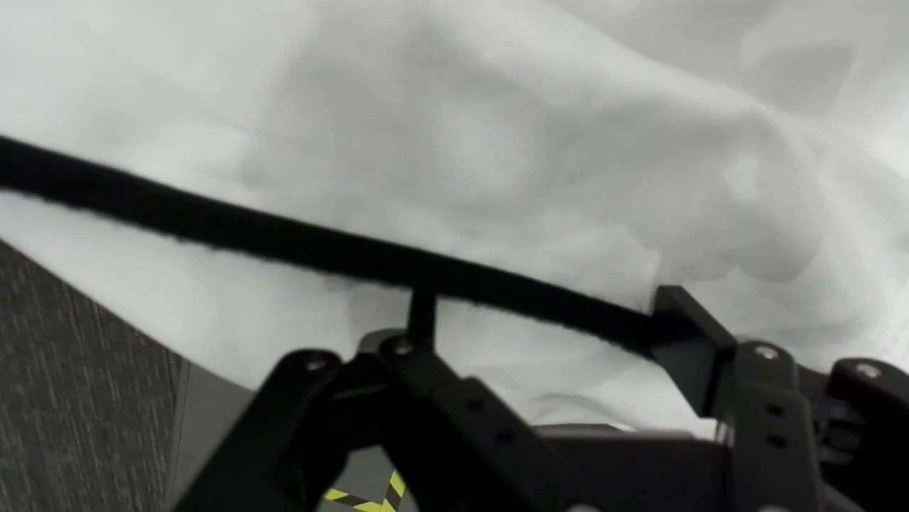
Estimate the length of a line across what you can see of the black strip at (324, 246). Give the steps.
Real size ≈ 1.2 cm
Opposite edges: (318, 270), (329, 229)
Apparent size = √((329 − 318)² + (270 − 229)²) = 42 px
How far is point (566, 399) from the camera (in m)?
0.177
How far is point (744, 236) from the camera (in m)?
0.151
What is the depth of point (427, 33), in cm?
11.9
